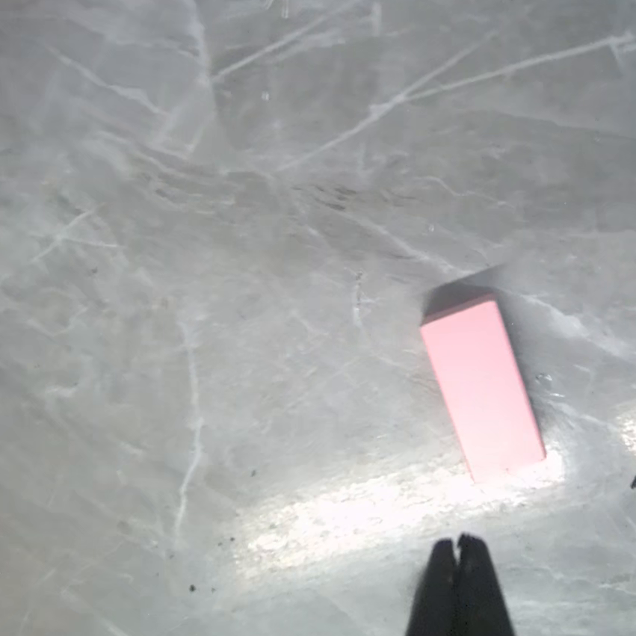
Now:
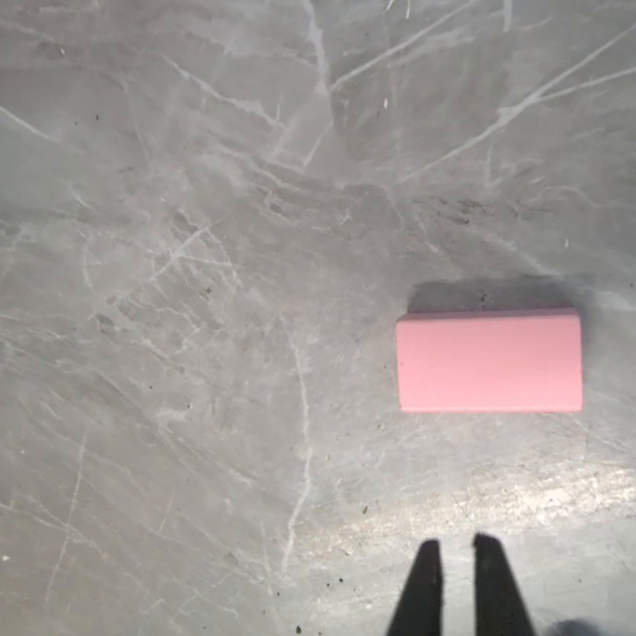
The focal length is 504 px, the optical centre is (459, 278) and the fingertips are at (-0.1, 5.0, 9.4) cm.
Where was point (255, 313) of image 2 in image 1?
[143, 292]
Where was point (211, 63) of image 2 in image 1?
[91, 50]
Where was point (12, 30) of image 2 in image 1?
out of view
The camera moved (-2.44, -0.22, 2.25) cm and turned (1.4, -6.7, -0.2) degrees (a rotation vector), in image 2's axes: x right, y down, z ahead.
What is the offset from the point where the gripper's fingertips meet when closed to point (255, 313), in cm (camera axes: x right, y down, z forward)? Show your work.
Match in image 1: (143, 292)
Lens distortion: small
With the camera's turn undone = (143, 292) rotated by (-1.4, 6.7, 0.2) degrees = (220, 302)
Parallax in x = 220 − 255 = -35 px
Pixels from centre = 220 − 459 = -239 px
Depth = (focal length × move right − pixels from centre × move ahead) ÷ parallax = (504 × (-2.44) − (-239) × 2.25) ÷ (-35) = (-1229.76 − (-537.75)) ÷ (-35) = -692.01 ÷ (-35) = 19.8 cm
Right of the camera = (x − centre x) × depth ÷ focal length = (255 − 459) × 19.8 ÷ 504 = -8.0 cm
Down from the camera = (y − centre y) × depth ÷ focal length = (313 − 278) × 19.8 ÷ 504 = 1.4 cm
From the fingertips = (right, down, depth) − fingertips = (-8.0, 1.4, 19.8) − (-0.1, 5.0, 9.4) = (-7.9, -3.6, 10.4) cm
Would the fingertips close on that exact spot? no
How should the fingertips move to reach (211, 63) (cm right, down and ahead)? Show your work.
Match in image 1: (91, 50)
Lens distortion: small
With the camera's turn undone = (91, 50) rotated by (-1.4, 6.7, 0.2) degrees = (178, 79)
Parallax in x = 178 − 211 = -33 px
Pixels from centre = 178 − 459 = -281 px
Depth = (focal length × move right − pixels from centre × move ahead) ÷ parallax = (504 × (-2.44) − (-281) × 2.25) ÷ (-33) = (-1229.76 − (-632.25)) ÷ (-33) = -597.51 ÷ (-33) = 18.1 cm
Right of the camera ≈ -8.9 cm
Down from the camera ≈ -7.2 cm
From the fingertips = (right, down, depth) − fingertips = (-8.9, -7.2, 18.1) − (-0.1, 5.0, 9.4) = (-8.8, -12.2, 8.7) cm
Would the fingertips close on that exact spot? no
